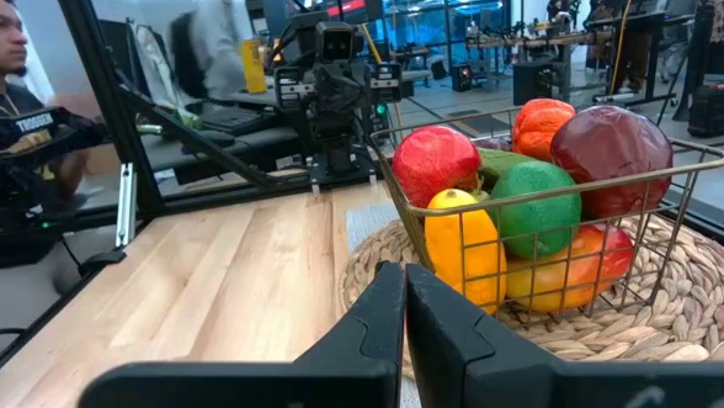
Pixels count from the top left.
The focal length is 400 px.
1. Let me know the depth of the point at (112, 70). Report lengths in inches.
~25.7 inches
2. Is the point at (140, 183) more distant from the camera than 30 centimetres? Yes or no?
yes
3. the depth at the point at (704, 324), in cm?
~29.0 centimetres
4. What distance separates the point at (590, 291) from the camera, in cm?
~30.6 centimetres
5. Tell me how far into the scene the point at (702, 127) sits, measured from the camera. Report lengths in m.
~3.134 metres
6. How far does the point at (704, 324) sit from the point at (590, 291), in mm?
~83 millimetres
